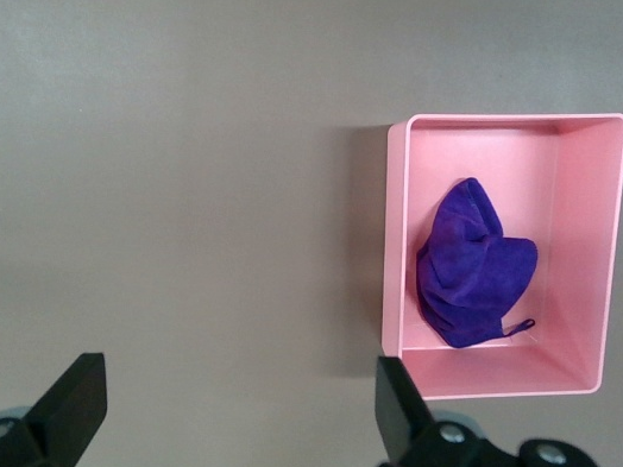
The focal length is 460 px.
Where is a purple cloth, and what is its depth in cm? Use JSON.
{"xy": [476, 271], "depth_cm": 54.3}
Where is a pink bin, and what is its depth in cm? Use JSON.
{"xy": [549, 170], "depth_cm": 59.1}
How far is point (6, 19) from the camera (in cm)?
53.1
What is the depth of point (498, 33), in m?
0.562
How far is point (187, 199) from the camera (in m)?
0.574
